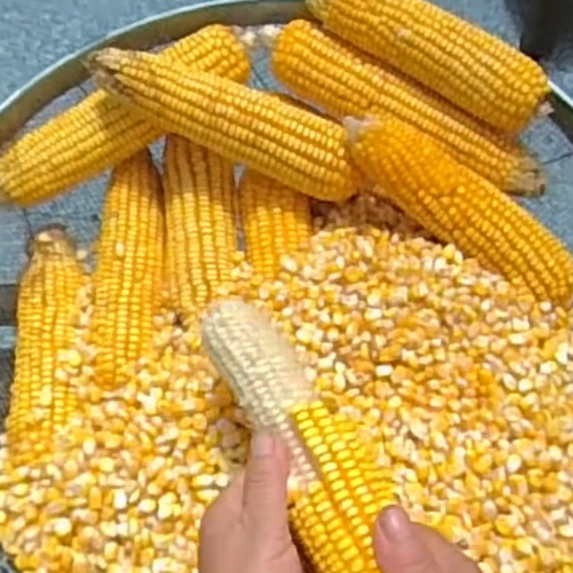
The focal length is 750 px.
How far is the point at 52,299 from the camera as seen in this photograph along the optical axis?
0.547 meters

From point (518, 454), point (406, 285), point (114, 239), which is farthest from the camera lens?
point (114, 239)

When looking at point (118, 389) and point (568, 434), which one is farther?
point (118, 389)

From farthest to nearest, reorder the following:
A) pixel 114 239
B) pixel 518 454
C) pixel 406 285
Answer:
1. pixel 114 239
2. pixel 406 285
3. pixel 518 454

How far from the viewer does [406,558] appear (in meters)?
0.320

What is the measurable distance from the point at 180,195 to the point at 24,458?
0.705ft

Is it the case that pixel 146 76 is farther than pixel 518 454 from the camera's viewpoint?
Yes

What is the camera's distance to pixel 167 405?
48.6 centimetres

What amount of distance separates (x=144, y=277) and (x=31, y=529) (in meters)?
0.185

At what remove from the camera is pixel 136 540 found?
460mm

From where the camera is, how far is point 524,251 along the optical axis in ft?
1.683

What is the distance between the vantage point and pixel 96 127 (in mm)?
554

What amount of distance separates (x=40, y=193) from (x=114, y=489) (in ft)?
0.745

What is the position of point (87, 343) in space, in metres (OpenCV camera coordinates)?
(-0.138, 0.040, 0.527)

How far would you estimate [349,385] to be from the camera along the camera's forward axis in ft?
1.592

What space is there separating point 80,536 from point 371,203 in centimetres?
31.0

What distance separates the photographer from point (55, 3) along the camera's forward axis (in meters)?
1.167

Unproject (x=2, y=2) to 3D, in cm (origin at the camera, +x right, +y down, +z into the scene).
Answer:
(-44.7, -44.7, 117.8)

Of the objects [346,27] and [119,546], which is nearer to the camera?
[119,546]

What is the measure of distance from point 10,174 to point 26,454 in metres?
0.201

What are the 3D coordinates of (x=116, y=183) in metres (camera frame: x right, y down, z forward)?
(-0.132, -0.080, 0.587)

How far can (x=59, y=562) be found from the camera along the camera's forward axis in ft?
1.504

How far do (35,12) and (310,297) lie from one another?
88.1cm
